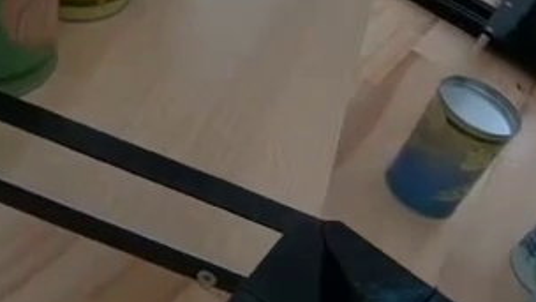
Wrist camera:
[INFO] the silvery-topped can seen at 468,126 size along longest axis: 115 mm.
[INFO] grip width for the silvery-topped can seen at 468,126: 60 mm.
